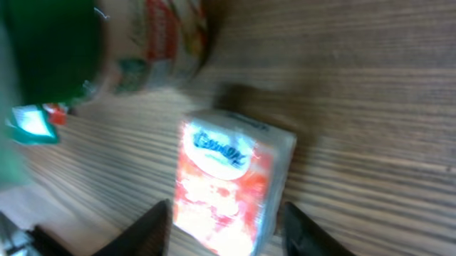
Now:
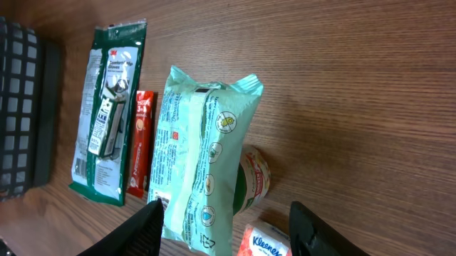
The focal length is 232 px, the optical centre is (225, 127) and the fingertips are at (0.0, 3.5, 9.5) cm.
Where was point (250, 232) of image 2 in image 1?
[185, 127]
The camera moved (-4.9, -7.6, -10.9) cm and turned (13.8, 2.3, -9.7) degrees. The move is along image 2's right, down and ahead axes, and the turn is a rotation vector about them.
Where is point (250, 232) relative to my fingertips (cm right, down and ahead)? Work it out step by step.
Same point in image 1: (185, 127)
Lens distortion: small
Corrected for the turn = (185, 127) rotated by (-13.8, -2.3, 9.7) degrees = (170, 176)
Disparity in x = 170 − 250 = -80 px
Pixels from centre = 170 − 225 = -55 px
Depth = (focal length × move right − pixels from centre × move ahead) / disparity = (232 × (-4.9) − (-55) × (-10.9)) / (-80) = (-1136.8 − 599.5) / (-80) = -1736.3 / (-80) = 21.7 cm
Right of the camera = (x − centre x) × depth / focal length = (250 − 225) × 21.7 / 232 = 2.3 cm
Down from the camera = (y − centre y) × depth / focal length = (232 − 127) × 21.7 / 232 = 9.8 cm
From the fingertips = (right, down, depth) − fingertips = (2.3, 9.8, 21.7) − (0.0, 3.5, 9.5) = (2.3, 6.3, 12.2) cm
Is that point where the fingertips would close? no
